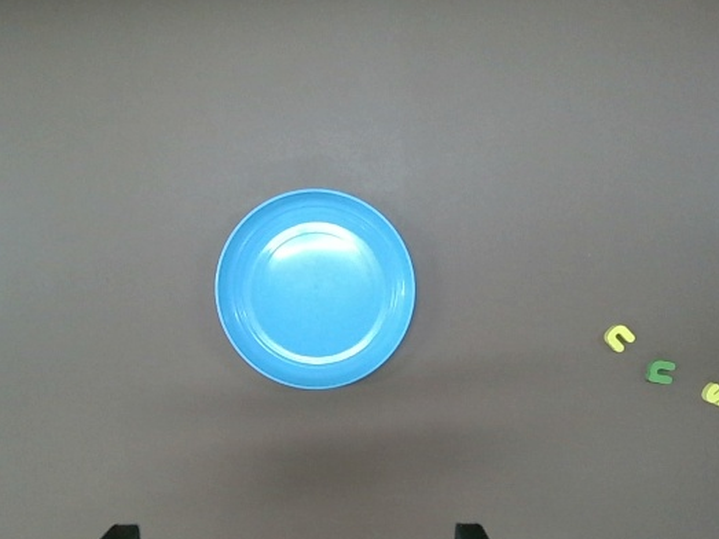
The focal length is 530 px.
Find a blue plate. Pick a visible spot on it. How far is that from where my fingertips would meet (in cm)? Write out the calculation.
Where the fingertips would meet: at (299, 536), depth ≈ 16.4 cm
Blue plate: at (316, 290), depth ≈ 54.3 cm
Forward = object depth - fingertip depth = 54.3 - 16.4 = 37.9 cm
Right of the fingertips ≈ -0.6 cm
Down from the fingertips ≈ -10.7 cm
Straight-line distance = sqrt(forward^2 + right^2 + down^2) = sqrt(37.9^2 + (-0.6)^2 + (-10.7)^2) = 39.4 cm
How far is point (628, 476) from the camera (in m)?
0.56
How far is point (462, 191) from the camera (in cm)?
53.1
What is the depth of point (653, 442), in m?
0.56
